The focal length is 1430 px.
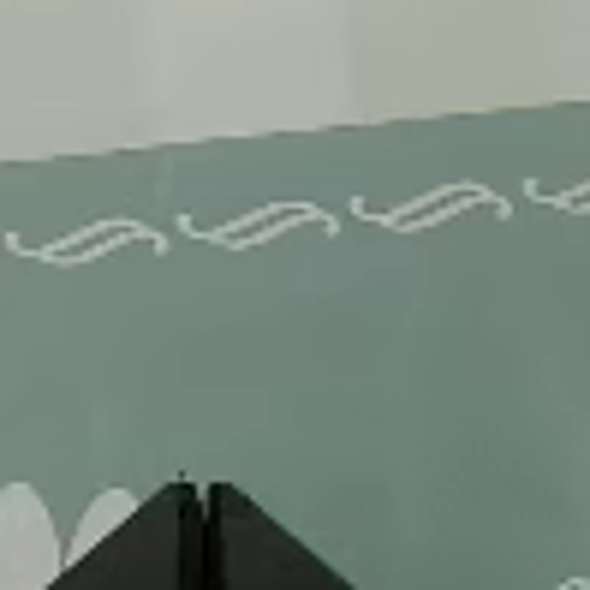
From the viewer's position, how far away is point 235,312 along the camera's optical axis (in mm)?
304

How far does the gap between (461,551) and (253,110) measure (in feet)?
0.375

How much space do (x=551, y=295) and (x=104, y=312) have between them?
0.095 metres

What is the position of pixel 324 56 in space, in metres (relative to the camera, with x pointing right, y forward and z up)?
(0.006, 0.286, 0.047)

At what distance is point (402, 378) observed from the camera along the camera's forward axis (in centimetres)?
31.3

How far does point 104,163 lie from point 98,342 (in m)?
0.039

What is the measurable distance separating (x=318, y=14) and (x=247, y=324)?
6.7 centimetres

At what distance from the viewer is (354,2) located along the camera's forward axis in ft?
0.926

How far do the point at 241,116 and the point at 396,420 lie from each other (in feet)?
0.252

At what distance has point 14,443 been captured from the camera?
31.1cm

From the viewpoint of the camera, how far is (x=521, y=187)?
29.9 cm

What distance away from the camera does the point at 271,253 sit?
300 millimetres

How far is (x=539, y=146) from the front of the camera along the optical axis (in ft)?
0.973

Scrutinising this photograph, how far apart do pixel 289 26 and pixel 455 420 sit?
0.095 meters

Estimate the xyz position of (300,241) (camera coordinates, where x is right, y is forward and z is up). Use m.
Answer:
(0.001, 0.300, 0.011)

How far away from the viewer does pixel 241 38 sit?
28.3cm

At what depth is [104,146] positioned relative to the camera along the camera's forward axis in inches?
11.36

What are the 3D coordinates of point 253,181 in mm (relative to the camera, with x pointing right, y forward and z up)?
(-9, 294, 23)
